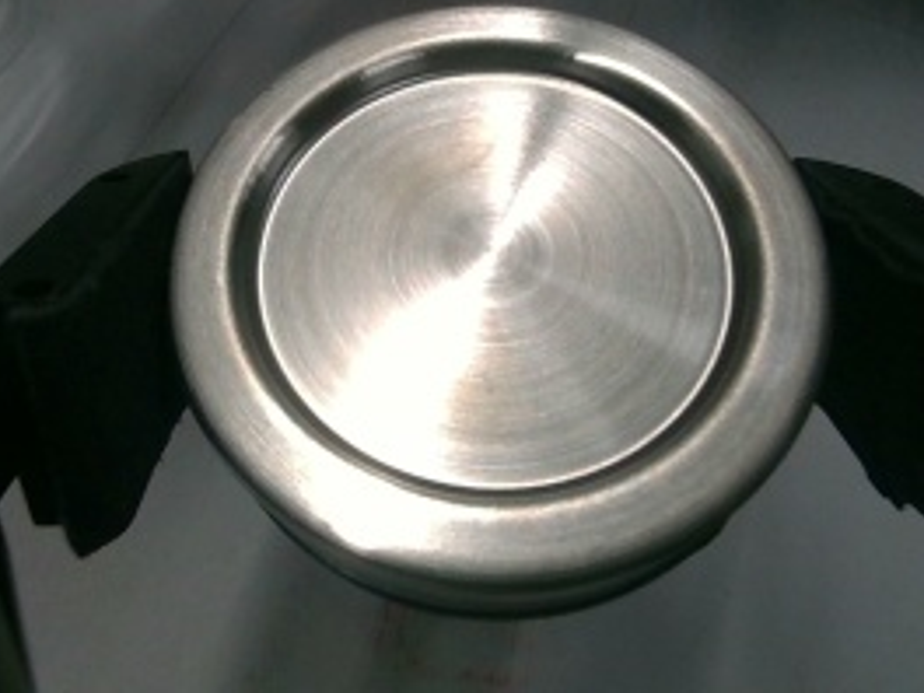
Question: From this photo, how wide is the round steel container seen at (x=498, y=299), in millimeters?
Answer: 68 mm

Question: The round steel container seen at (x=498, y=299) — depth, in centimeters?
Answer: 8.3 cm

